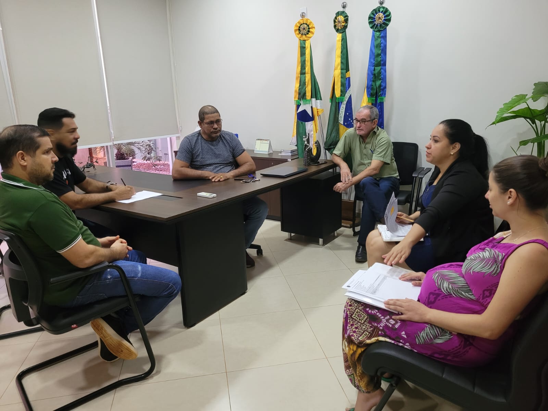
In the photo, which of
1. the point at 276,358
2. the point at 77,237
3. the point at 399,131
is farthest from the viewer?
the point at 399,131

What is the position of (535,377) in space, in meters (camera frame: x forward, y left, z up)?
(1.02, -0.71, -0.47)

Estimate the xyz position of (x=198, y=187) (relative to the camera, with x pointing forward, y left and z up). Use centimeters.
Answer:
(265, 54, 13)

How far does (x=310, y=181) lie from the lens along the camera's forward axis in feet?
10.8

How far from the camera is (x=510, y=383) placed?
1.09m

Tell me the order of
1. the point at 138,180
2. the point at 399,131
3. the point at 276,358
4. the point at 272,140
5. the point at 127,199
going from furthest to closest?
the point at 272,140, the point at 399,131, the point at 138,180, the point at 127,199, the point at 276,358

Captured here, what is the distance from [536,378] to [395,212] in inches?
42.3

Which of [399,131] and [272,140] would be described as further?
[272,140]

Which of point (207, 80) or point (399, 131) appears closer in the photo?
point (399, 131)

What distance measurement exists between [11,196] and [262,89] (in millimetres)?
3470

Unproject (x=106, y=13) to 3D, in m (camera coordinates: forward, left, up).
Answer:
(4.40, 1.97, 2.26)

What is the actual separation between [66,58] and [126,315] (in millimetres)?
3448

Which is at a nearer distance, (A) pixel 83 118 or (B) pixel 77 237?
(B) pixel 77 237

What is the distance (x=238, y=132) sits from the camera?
16.0ft

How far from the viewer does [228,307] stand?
8.11ft

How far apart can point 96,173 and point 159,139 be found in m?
2.19

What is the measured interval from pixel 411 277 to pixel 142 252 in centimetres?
168

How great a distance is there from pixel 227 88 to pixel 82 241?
3696 millimetres

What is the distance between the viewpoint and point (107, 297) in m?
1.70

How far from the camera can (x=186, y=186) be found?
273 centimetres

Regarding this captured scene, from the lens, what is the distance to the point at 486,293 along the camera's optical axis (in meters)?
1.16

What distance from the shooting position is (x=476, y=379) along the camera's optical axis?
3.78 feet

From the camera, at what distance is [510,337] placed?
46.3 inches
